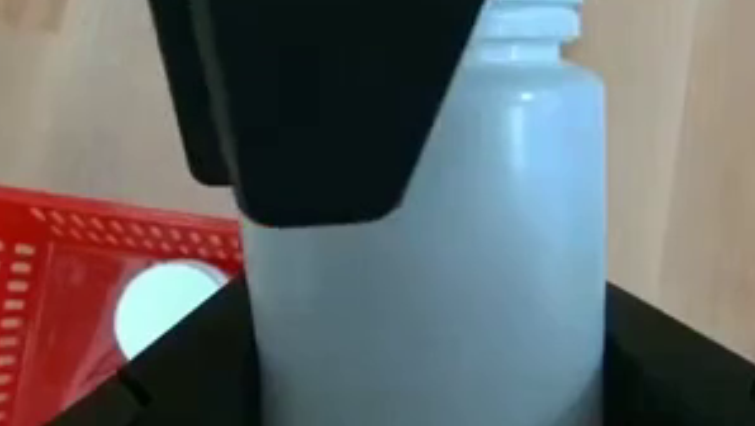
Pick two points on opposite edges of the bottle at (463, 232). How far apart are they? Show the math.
Real span: about 3.6 cm
Edges: (244, 232), (604, 232)
Apparent span = 604 - 244 = 360 px
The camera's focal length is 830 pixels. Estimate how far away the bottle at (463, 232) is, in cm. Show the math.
Distance from the camera = focal length * real span / apparent span = 830 * 3.6 / 360 = 8.3 cm
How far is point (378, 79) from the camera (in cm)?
6.7
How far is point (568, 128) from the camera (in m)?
0.08
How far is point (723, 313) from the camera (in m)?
0.34
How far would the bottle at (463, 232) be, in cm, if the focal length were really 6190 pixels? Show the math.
Distance from the camera = focal length * real span / apparent span = 6190 * 3.6 / 360 = 61.9 cm
